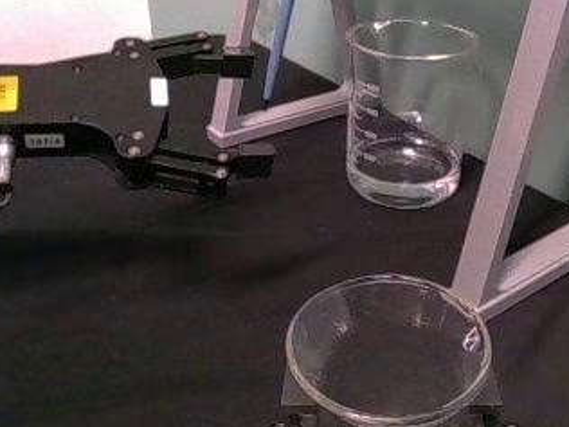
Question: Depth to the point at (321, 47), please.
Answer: 717 mm

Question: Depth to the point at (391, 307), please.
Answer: 166 mm

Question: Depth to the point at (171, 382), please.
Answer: 368 mm

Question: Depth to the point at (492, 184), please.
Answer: 372 mm

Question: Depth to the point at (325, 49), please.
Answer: 713 mm

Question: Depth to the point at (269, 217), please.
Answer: 500 mm

